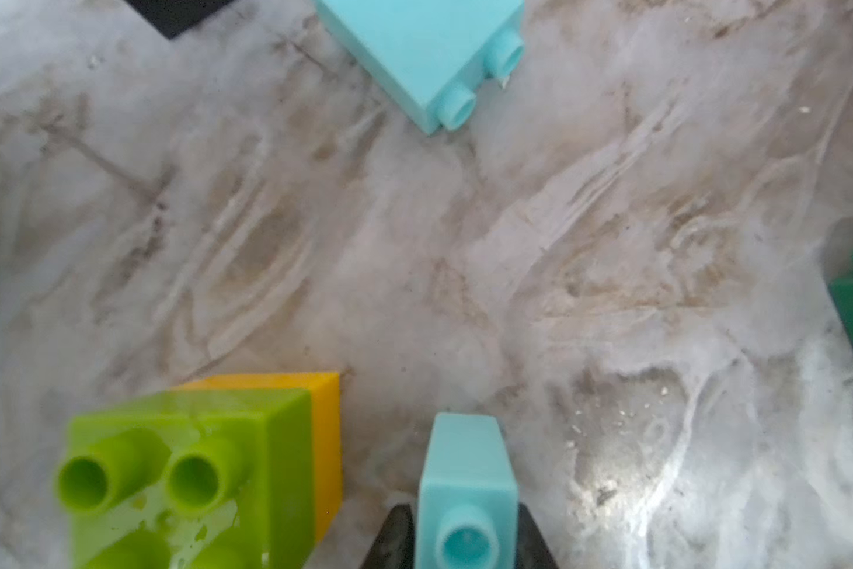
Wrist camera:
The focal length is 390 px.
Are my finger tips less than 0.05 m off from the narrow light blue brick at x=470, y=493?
yes
